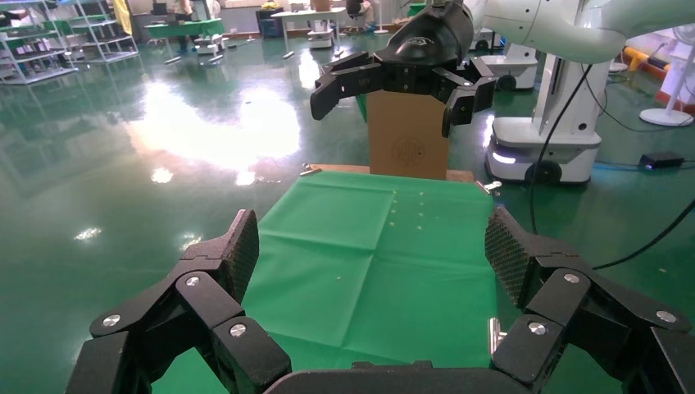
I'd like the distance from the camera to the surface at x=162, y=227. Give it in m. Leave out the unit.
1.816
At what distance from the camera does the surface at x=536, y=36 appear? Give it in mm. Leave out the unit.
444
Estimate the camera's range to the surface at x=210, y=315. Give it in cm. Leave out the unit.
9.3
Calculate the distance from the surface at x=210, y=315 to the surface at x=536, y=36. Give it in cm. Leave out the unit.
50.4
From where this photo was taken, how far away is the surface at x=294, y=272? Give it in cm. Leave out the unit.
69.9
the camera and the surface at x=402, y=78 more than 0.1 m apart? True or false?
true
